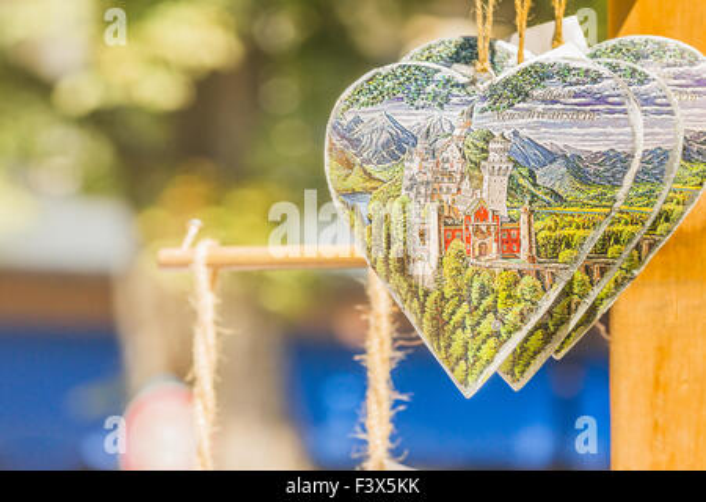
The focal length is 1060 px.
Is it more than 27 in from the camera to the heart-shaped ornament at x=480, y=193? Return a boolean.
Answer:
false
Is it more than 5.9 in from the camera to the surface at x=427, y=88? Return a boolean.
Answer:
true
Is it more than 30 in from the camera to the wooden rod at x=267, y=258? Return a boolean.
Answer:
false
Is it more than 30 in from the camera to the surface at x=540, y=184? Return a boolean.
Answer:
false
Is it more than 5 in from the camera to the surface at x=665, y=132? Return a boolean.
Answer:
true
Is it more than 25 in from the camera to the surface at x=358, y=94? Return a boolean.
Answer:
false
